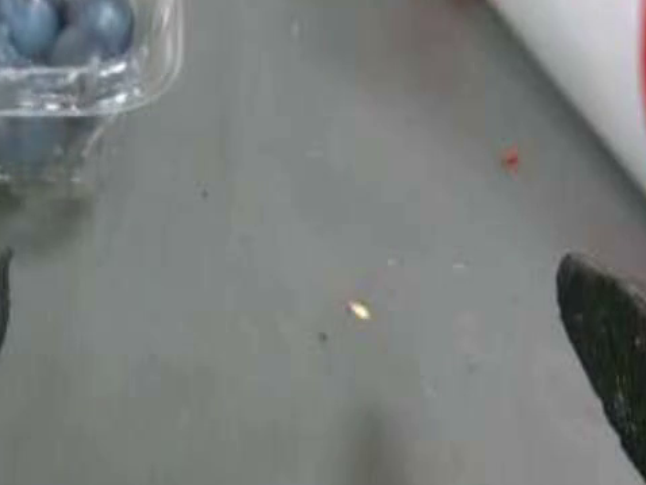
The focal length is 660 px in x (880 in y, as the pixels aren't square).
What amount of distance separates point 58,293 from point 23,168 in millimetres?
31

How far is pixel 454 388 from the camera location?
0.172 m

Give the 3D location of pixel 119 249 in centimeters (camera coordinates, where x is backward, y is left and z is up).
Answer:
(-15.9, 5.1, -0.2)

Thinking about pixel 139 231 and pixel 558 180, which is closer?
pixel 139 231

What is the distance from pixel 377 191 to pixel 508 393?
62 mm

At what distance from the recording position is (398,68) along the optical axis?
27.0 cm

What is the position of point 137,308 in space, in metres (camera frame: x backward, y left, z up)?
(-0.150, 0.044, -0.012)

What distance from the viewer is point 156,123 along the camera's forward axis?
19.5 cm

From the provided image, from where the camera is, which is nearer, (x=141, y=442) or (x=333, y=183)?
(x=141, y=442)

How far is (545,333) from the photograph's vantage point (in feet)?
0.652

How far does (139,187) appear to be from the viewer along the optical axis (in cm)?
17.5

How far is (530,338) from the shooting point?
7.66 inches

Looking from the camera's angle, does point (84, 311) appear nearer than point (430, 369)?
Yes

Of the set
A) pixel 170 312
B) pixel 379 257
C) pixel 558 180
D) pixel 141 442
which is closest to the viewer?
pixel 141 442

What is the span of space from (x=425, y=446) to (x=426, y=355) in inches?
0.91

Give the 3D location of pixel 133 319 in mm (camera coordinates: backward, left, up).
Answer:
(-148, 44, -14)

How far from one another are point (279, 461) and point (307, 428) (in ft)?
0.034

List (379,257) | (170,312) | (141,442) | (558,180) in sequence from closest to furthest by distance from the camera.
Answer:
1. (141,442)
2. (170,312)
3. (379,257)
4. (558,180)

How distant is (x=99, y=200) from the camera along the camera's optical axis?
166 millimetres

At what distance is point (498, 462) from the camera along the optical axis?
16.2cm

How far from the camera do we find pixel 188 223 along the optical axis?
0.569ft

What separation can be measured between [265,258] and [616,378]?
9.0cm

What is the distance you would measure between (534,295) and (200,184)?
0.339ft
